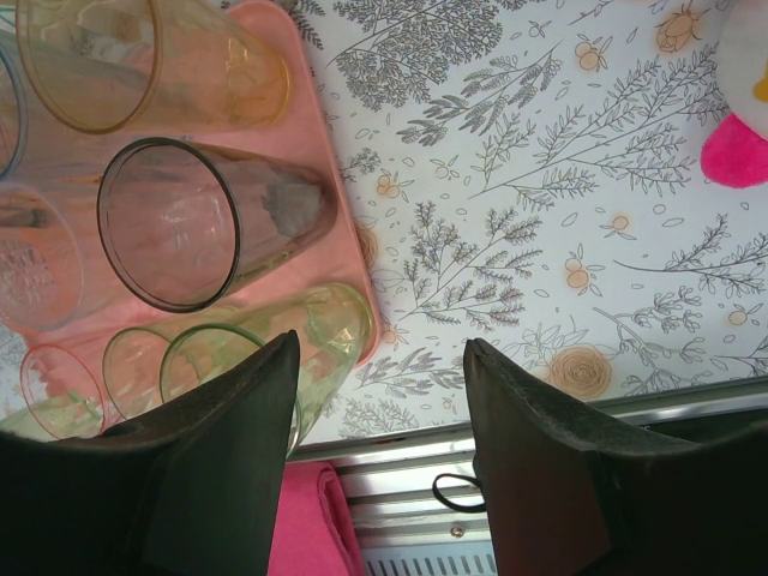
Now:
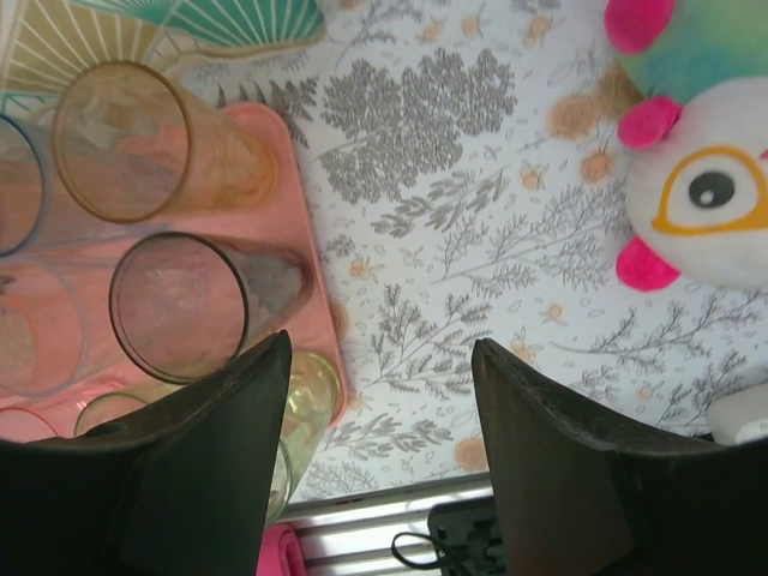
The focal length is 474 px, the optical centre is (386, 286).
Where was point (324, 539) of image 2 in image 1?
[366, 478]
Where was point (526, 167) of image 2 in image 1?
[582, 43]
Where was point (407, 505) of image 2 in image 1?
[451, 446]
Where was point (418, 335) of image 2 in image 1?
[456, 259]
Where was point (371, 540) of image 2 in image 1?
[414, 480]
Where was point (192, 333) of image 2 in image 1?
[192, 257]
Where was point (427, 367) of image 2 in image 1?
[468, 295]
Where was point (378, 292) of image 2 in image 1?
[409, 211]
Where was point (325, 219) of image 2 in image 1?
[346, 131]
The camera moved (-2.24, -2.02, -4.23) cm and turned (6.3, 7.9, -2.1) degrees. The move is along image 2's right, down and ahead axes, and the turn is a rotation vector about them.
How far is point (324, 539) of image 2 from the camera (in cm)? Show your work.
Same point in image 1: (366, 478)
Lens distortion: small
Without the rotation = (366, 478) rotated by (-6.3, -7.9, 2.1) degrees = (288, 544)
Disparity in x = 288 − 324 = -36 px
Pixels from centre = 288 − 386 = -98 px
Depth = (focal length × move right − pixels from centre × move ahead) ÷ disparity = (474 × (-2.24) − (-98) × (-4.23)) ÷ (-36) = (-1061.76 − 414.54) ÷ (-36) = -1476.3 ÷ (-36) = 41.0 cm
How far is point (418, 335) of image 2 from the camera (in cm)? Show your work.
Same point in image 1: (456, 259)
Lens distortion: small
Without the rotation = (456, 259) rotated by (-6.3, -7.9, 2.1) degrees = (390, 313)
Disparity in x = 390 − 418 = -28 px
Pixels from centre = 390 − 386 = 4 px
Depth = (focal length × move right − pixels from centre × move ahead) ÷ disparity = (474 × (-2.24) − 4 × (-4.23)) ÷ (-28) = (-1061.76 − (-16.92)) ÷ (-28) = -1044.84 ÷ (-28) = 37.3 cm
